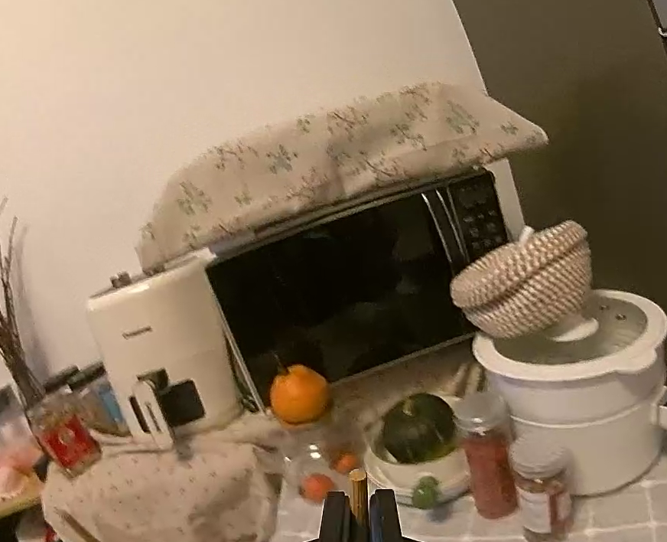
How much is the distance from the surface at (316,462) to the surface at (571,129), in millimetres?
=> That's roughly 676 mm.
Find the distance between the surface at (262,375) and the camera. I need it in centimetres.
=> I'd say 68.6 cm.
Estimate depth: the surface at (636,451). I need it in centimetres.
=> Somewhere near 41.1 cm.
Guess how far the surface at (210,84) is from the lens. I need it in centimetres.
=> It's roughly 92.9 cm from the lens.
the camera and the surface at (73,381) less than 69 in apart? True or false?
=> true
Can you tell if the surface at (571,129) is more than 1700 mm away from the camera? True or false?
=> false
